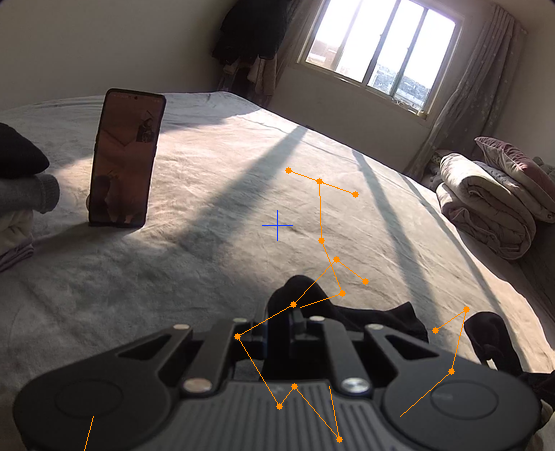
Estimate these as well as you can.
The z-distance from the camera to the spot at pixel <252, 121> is 1.158 metres.
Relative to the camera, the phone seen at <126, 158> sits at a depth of 0.276 metres.
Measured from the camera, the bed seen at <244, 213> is 0.426 metres away.
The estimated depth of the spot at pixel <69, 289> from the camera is 0.189 metres.
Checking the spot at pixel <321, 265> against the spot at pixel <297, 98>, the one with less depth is the spot at pixel <321, 265>.
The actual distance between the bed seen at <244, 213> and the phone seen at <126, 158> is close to 0.204 metres.
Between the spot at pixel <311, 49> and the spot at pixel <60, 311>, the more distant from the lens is the spot at pixel <311, 49>.
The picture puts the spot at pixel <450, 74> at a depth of 1.897 metres.
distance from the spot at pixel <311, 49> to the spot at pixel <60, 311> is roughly 2.977 metres
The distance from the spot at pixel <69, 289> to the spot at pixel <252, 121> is 1.106 metres.
